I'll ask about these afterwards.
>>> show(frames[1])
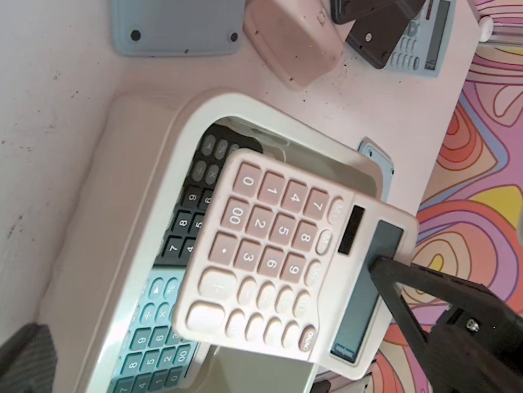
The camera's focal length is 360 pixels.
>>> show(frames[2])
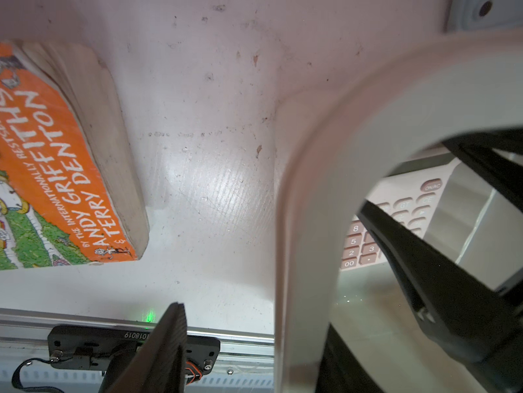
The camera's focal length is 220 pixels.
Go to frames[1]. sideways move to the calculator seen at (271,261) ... right: 0.8 cm
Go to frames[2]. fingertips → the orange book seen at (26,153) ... 13.7 cm
